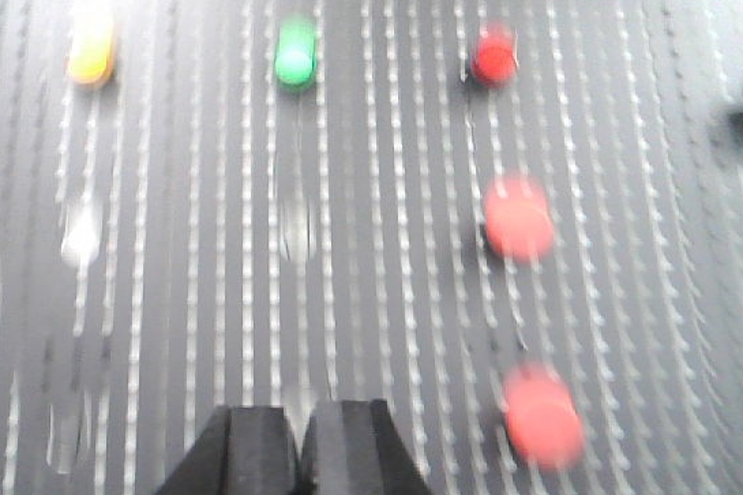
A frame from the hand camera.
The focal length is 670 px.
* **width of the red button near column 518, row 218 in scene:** 1.4 inches
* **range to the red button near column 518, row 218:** 14.7 inches
